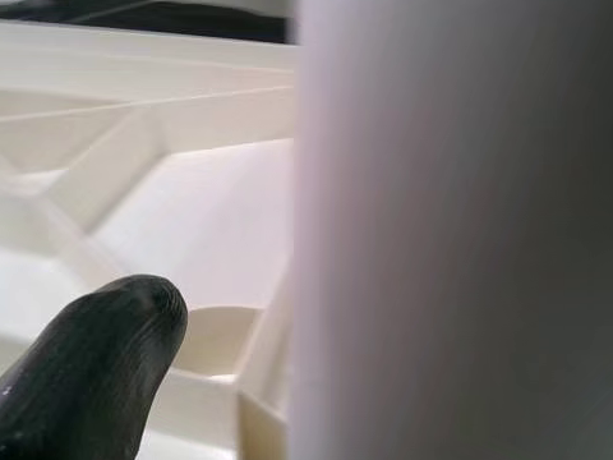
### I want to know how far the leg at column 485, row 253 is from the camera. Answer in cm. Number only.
4.6

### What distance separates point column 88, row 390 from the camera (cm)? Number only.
6.3

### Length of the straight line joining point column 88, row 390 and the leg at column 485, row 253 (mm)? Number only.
50

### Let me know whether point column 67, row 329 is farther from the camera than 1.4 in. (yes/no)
yes

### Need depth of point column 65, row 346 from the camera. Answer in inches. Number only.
2.6

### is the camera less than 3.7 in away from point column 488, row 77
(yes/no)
yes

